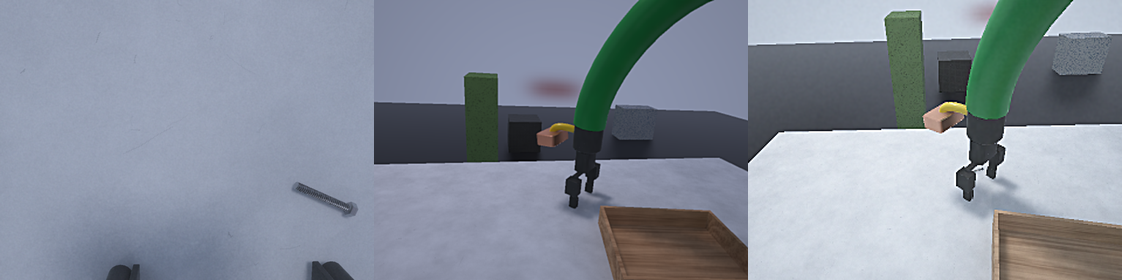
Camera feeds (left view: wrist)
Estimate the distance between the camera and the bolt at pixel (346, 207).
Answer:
122 millimeters
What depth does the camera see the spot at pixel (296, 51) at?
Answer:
119 millimeters
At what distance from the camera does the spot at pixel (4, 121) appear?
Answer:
113 millimeters
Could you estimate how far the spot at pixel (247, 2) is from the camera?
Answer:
116 millimeters
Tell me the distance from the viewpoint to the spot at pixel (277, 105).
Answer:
120 millimeters
